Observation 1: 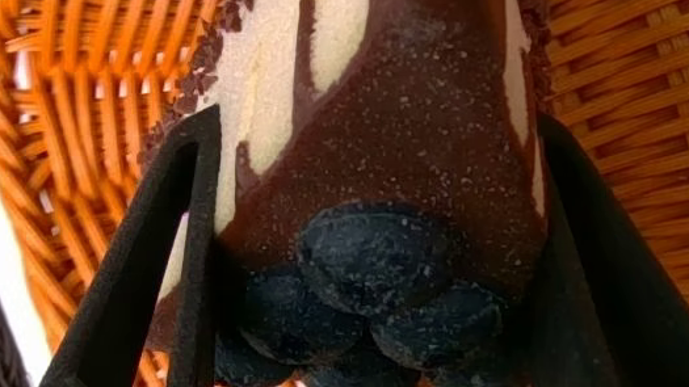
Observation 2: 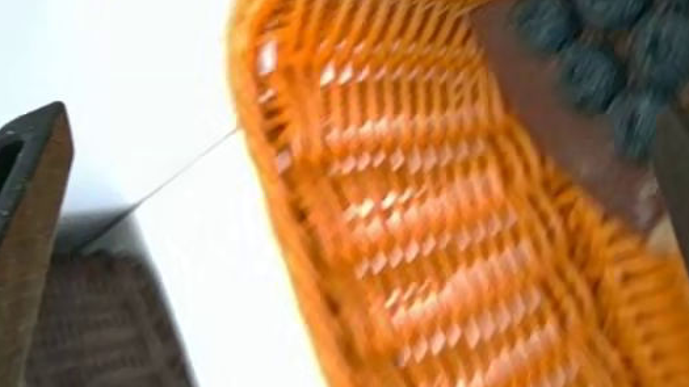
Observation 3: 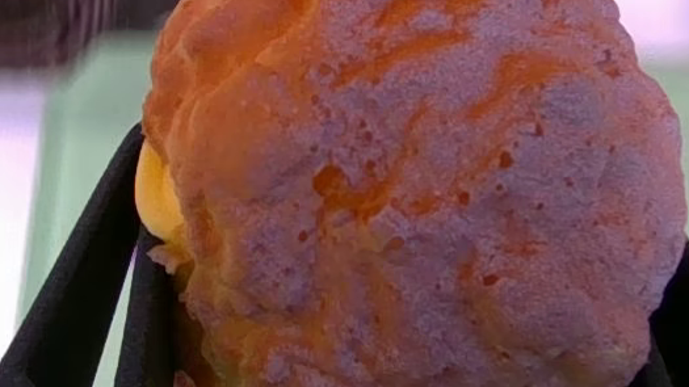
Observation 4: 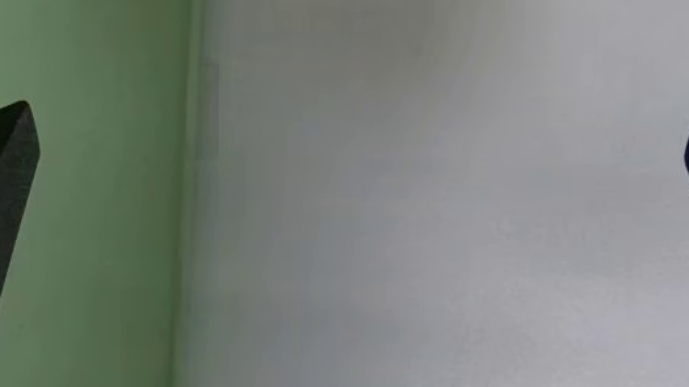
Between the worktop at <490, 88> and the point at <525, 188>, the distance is 0.03 metres.
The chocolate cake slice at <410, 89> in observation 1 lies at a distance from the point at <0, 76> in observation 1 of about 0.13 metres.
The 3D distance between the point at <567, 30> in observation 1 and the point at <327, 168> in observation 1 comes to 0.10 metres.
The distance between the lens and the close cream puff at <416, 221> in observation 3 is 0.07 metres.
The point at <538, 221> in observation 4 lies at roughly 0.26 metres from the camera.
